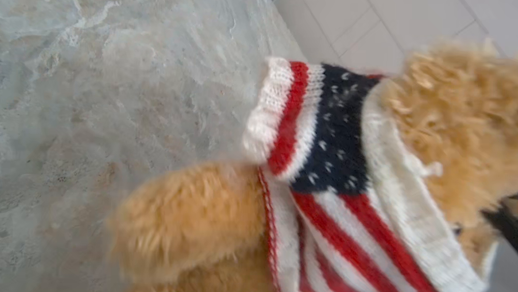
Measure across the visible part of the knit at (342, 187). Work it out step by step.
Actual span ≈ 6.6 cm
Endpoints: (265, 204), (440, 167)
Span in the image = √((440 - 265)² + (204 - 167)²) = 179 px
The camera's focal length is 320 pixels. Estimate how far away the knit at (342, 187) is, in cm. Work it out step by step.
Depth = focal length × actual span / span in the image = 320 × 6.6 / 179 = 11.8 cm
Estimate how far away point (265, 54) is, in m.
0.647
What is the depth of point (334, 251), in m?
0.118
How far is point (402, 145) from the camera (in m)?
0.116
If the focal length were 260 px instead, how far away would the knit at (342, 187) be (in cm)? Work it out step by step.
Depth = focal length × actual span / span in the image = 260 × 6.6 / 179 = 9.6 cm
